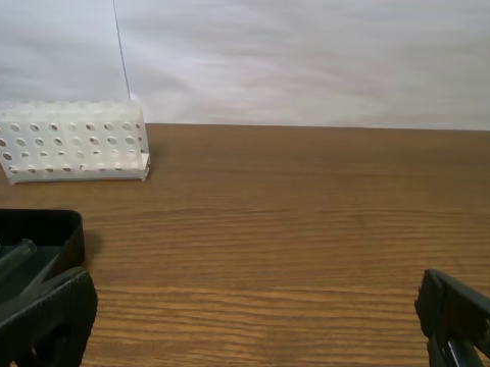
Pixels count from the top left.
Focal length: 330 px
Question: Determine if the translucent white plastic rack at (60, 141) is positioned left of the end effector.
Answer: yes

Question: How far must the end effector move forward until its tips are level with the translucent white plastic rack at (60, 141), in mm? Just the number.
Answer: 299

